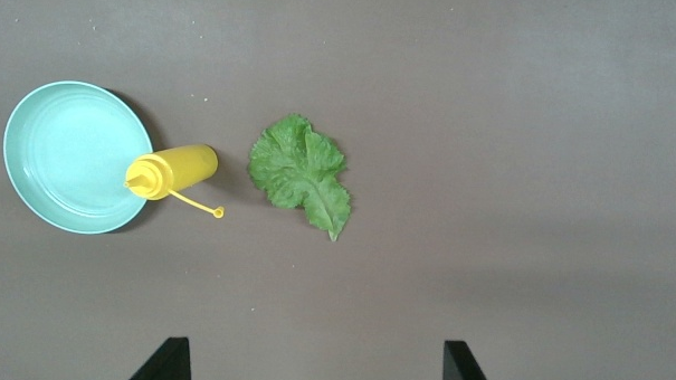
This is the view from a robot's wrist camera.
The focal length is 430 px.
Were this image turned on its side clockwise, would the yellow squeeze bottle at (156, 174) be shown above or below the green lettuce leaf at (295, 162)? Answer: Above
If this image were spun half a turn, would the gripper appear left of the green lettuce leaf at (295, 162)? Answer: Yes
